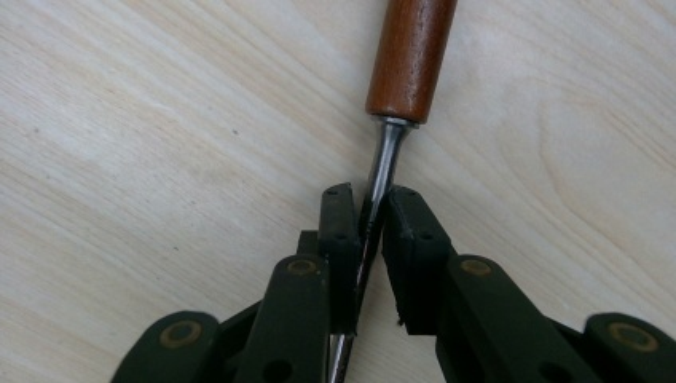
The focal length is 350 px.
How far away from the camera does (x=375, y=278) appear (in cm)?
10.7

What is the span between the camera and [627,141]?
0.373 feet

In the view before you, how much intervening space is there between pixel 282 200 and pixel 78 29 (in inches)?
3.08

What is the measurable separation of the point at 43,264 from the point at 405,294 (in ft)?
0.39

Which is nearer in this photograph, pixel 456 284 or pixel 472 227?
pixel 456 284

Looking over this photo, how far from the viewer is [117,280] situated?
11.6cm

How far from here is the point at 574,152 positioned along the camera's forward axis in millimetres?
114

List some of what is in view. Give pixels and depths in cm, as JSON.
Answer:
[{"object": "utensil", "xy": [385, 160], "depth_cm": 8.5}]

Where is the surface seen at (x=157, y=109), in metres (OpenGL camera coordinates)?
(-0.056, 0.025, -0.106)

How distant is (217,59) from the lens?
0.342 feet

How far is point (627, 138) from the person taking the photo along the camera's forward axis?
0.372 ft

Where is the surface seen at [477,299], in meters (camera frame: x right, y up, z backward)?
(0.025, -0.019, -0.061)

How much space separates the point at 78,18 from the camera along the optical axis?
0.331ft

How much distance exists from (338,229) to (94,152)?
0.09 m

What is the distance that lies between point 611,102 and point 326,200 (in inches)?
3.92

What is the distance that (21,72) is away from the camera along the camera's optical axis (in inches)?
4.05
